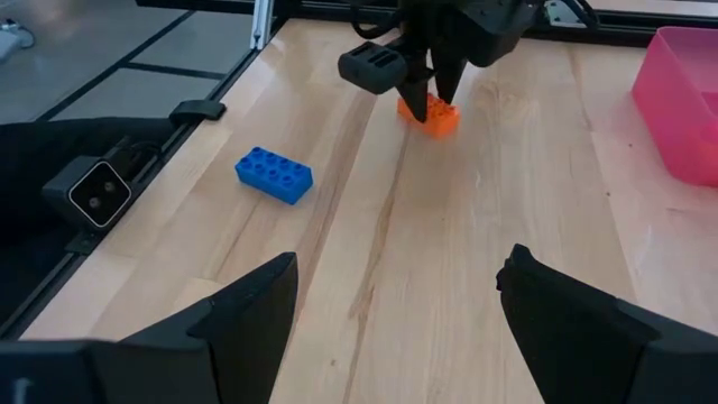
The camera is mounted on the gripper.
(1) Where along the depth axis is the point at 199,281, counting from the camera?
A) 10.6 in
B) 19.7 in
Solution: A
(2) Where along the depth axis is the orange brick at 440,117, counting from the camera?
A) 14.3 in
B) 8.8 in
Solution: A
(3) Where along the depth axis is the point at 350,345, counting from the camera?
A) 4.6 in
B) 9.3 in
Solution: B
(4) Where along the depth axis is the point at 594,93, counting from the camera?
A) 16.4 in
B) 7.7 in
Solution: A
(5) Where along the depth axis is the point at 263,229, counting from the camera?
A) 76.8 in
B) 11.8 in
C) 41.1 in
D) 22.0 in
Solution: B
